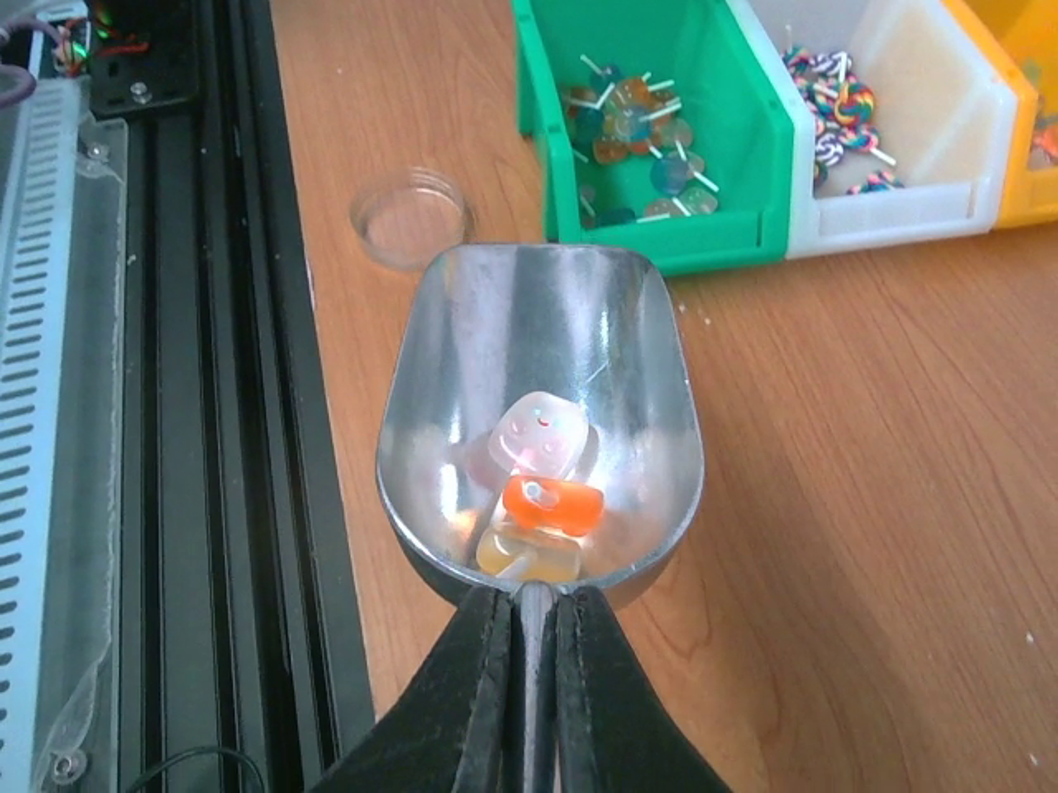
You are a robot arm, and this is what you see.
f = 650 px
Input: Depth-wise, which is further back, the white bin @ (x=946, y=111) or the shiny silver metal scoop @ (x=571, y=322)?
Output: The white bin.
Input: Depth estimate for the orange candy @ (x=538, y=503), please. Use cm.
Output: 11.9 cm.
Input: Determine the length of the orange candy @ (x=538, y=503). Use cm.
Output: 1.8 cm.
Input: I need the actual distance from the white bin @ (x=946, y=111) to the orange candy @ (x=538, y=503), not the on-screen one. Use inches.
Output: 14.9 in.
